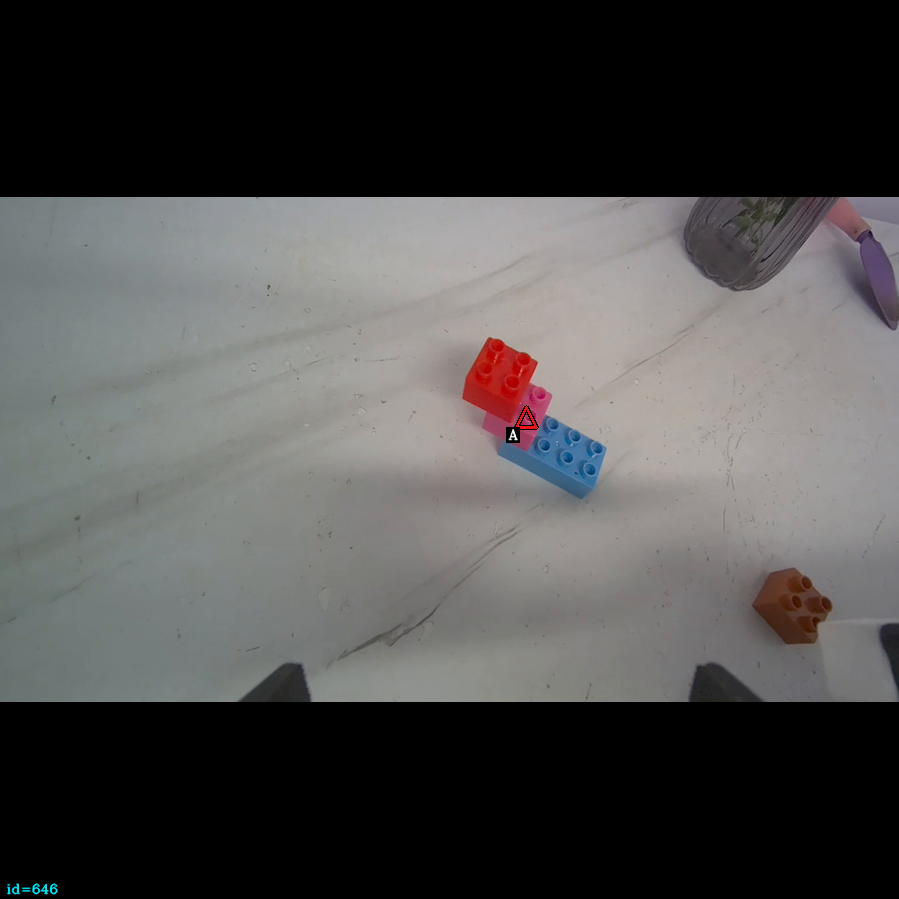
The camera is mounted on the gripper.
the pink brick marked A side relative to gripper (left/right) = right
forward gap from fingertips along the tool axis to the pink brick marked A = 154 mm
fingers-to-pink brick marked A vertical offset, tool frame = up by 8 mm
